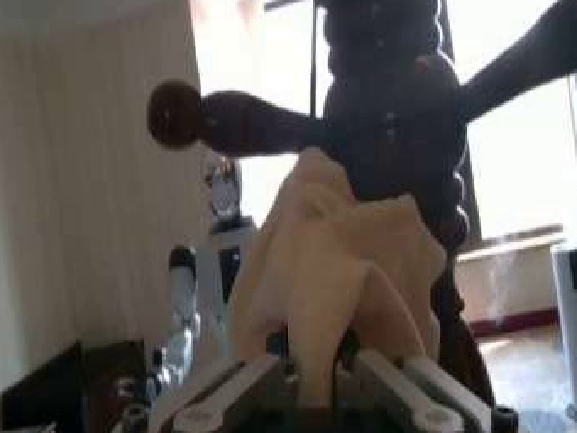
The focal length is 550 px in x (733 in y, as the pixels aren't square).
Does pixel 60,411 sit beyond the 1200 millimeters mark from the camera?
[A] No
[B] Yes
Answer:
B
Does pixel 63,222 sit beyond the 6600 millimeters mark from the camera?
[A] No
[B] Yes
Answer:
A
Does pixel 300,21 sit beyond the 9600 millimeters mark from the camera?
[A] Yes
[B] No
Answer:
B
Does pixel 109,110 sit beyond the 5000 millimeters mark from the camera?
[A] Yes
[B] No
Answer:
B
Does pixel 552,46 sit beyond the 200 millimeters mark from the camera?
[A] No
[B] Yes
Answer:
B
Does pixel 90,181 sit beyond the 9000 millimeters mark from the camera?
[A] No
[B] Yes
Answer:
A
